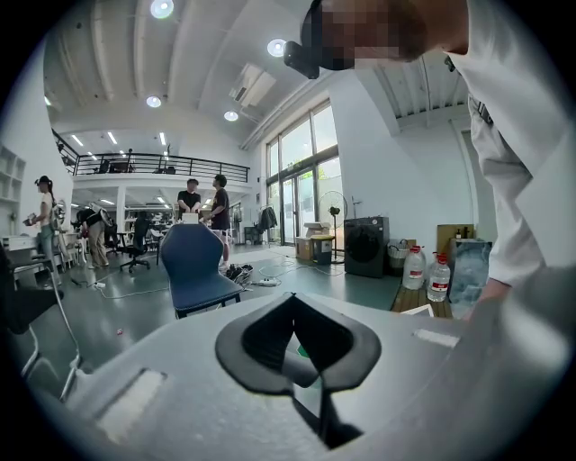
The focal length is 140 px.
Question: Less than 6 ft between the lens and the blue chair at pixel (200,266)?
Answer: Yes

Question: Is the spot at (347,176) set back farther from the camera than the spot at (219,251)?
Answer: Yes

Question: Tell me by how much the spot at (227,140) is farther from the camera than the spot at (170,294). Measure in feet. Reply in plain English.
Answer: Roughly 15.3 ft.

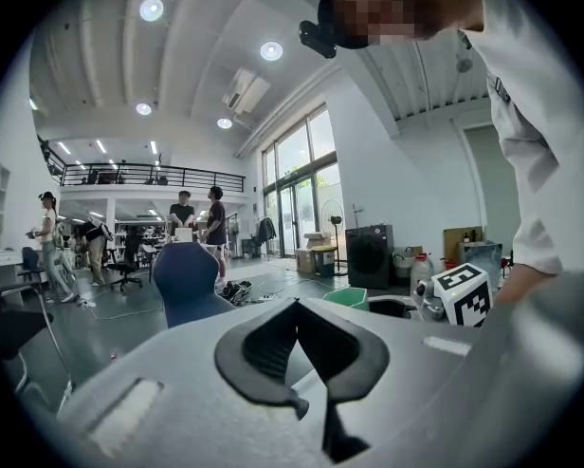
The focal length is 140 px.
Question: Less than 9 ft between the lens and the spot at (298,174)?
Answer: No

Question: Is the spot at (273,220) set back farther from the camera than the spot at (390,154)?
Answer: Yes

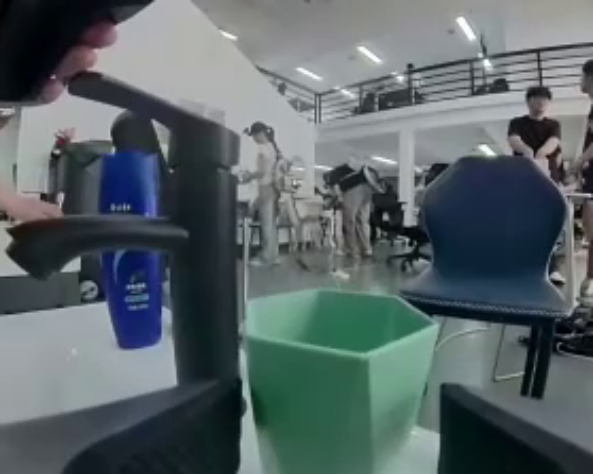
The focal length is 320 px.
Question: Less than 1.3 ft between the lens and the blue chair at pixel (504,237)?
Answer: No

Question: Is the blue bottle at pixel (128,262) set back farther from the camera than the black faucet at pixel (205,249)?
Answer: Yes

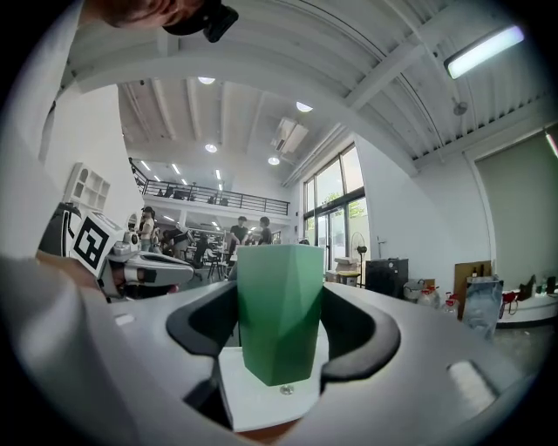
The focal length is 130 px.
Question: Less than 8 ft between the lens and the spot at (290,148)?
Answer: No

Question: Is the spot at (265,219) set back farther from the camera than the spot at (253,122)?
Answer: No

